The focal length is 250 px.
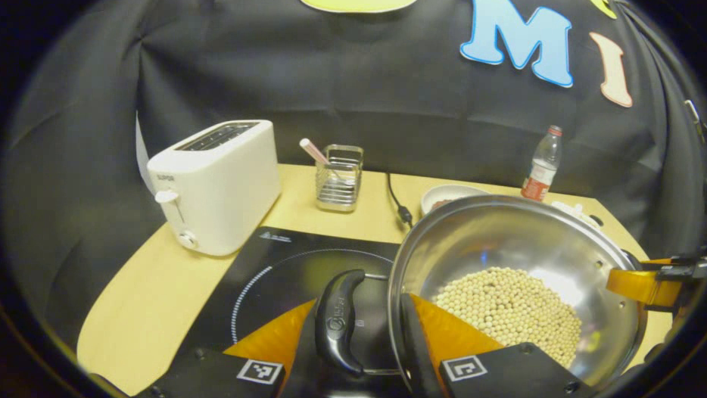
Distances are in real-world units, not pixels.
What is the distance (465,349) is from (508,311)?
157 millimetres

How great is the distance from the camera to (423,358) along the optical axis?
7.3 cm

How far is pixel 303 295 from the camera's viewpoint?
0.727 feet

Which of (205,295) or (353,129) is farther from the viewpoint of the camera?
(353,129)

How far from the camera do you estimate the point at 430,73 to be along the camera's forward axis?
462 millimetres

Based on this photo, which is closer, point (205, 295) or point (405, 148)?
point (205, 295)

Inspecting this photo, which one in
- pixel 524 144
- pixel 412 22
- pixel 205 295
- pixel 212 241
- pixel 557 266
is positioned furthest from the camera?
pixel 524 144

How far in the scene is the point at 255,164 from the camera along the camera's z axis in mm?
372

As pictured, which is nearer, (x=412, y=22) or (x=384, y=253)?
(x=384, y=253)

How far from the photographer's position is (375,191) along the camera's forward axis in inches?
21.22

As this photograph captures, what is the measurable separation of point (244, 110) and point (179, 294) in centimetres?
50.3

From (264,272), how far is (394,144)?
0.463m

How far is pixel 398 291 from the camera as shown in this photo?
13.6 cm

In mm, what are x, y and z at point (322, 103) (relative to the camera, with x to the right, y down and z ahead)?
(-75, -256, 527)

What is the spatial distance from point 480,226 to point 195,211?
34.5 cm

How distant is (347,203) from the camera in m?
0.460

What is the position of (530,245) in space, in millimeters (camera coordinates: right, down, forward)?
(210, 64, 227)

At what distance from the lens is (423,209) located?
438 mm

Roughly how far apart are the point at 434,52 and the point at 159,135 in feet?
2.760

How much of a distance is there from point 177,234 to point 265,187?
0.187m

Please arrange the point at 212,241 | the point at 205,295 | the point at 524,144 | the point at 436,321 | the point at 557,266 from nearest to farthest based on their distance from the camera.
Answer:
1. the point at 436,321
2. the point at 557,266
3. the point at 205,295
4. the point at 212,241
5. the point at 524,144

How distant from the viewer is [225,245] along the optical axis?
1.055 ft

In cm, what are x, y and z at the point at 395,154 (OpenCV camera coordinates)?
(10.7, -12.8, 59.8)
